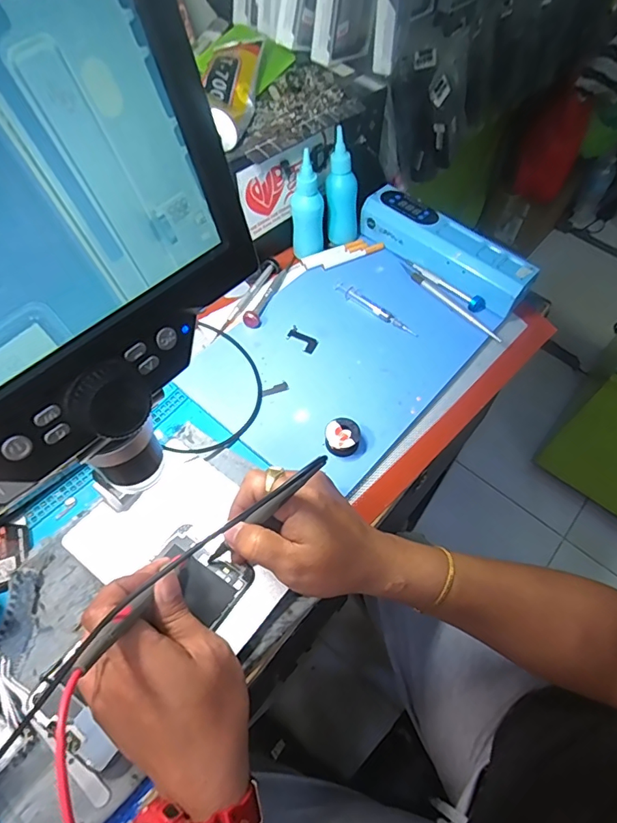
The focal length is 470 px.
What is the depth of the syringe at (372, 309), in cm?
51.1
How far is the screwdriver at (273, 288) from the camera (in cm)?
51.4
